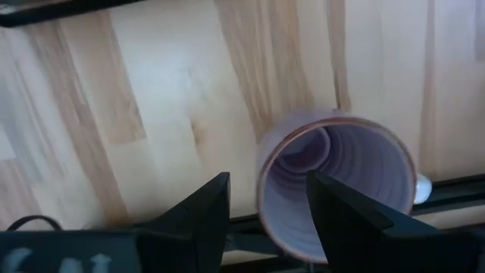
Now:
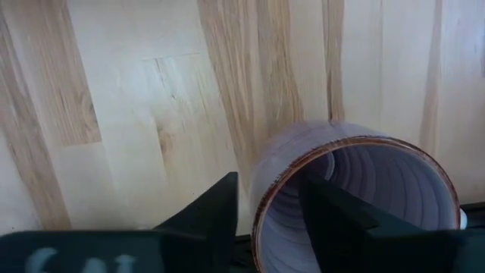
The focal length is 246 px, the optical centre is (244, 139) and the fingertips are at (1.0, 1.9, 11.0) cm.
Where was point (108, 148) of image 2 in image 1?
[152, 143]
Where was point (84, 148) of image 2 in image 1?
[133, 144]
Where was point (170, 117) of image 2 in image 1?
[202, 116]
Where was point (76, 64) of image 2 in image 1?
[123, 78]
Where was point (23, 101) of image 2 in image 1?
[83, 109]
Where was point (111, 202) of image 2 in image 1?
[156, 187]
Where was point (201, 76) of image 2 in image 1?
[225, 80]
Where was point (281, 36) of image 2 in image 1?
[292, 42]
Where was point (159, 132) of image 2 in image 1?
[193, 128]
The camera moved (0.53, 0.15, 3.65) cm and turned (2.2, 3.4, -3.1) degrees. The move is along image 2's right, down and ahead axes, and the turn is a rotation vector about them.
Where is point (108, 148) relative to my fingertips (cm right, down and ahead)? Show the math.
In image 1: (152, 143)
Lens distortion: small
Corrected for the turn = (152, 143) rotated by (-2.2, -3.4, 3.1) degrees = (135, 147)
Disparity in x = 135 - 108 = 27 px
Pixels from centre = 135 - 244 = -109 px
Depth = (focal length * move right - pixels from centre * move ahead) / disparity = (246 * 0.53 - (-109) * 3.65) / 27 = (130.38 - (-397.85)) / 27 = 528.23 / 27 = 19.6 cm
Right of the camera = (x - centre x) * depth / focal length = (108 - 244) * 19.6 / 246 = -10.8 cm
Down from the camera = (y - centre y) * depth / focal length = (148 - 139) * 19.6 / 246 = 0.7 cm
From the fingertips = (right, down, depth) - fingertips = (-10.8, 0.7, 19.6) - (1.0, 1.9, 11.0) = (-11.8, -1.2, 8.6) cm
Would closing now pinch that exact spot? no
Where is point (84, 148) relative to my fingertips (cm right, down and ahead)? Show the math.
In image 1: (133, 144)
Lens distortion: small
Corrected for the turn = (133, 144) rotated by (-2.2, -3.4, 3.1) degrees = (114, 147)
Disparity in x = 114 - 84 = 30 px
Pixels from centre = 114 - 244 = -130 px
Depth = (focal length * move right - pixels from centre * move ahead) / disparity = (246 * 0.53 - (-130) * 3.65) / 30 = (130.38 - (-474.5)) / 30 = 604.88 / 30 = 20.2 cm
Right of the camera: about -13.4 cm
Down from the camera: about 0.8 cm
From the fingertips = (right, down, depth) - fingertips = (-13.4, 0.8, 20.2) - (1.0, 1.9, 11.0) = (-14.4, -1.1, 9.2) cm
Would closing now pinch that exact spot? no
